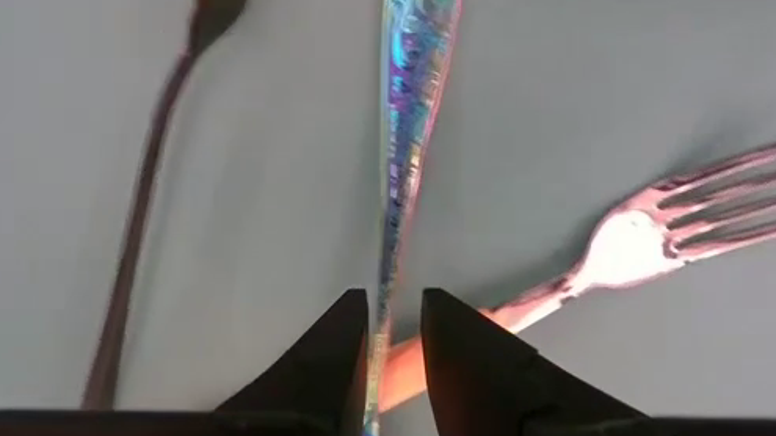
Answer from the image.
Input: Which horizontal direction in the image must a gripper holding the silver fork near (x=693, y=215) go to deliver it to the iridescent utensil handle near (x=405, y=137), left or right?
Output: left
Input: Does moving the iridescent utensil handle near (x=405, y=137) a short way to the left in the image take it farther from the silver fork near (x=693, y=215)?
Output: yes
